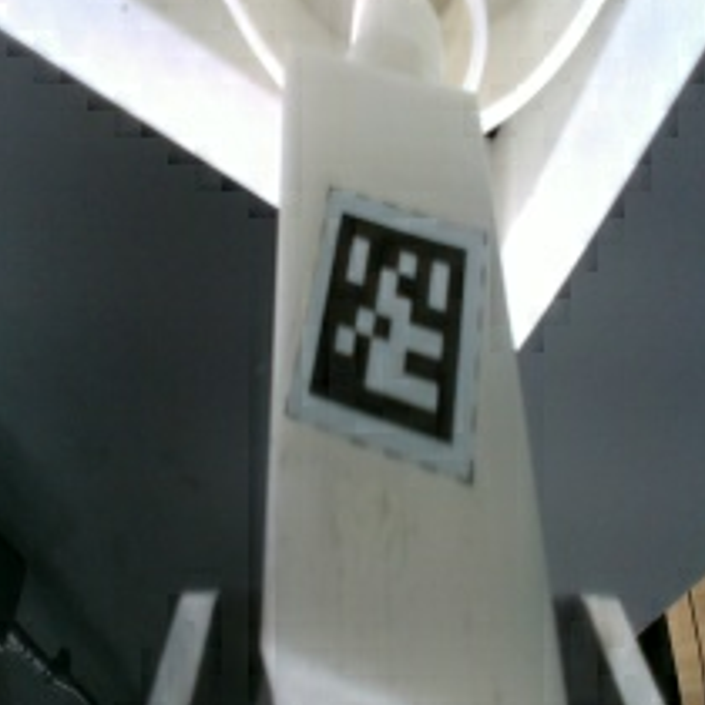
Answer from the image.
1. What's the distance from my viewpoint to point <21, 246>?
about 21.4 cm
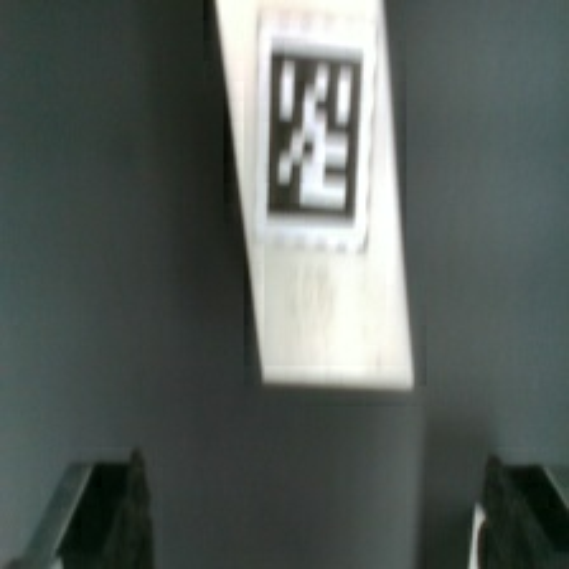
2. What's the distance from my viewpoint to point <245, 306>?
about 12.6 cm
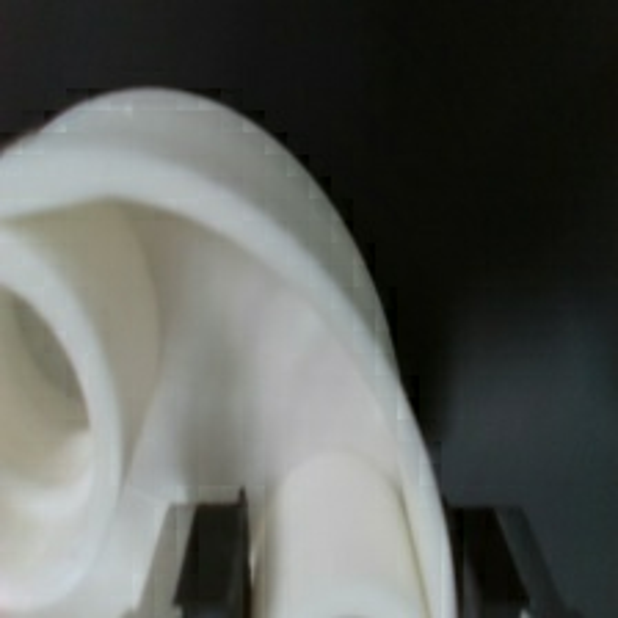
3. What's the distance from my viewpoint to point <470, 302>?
about 9.1 cm
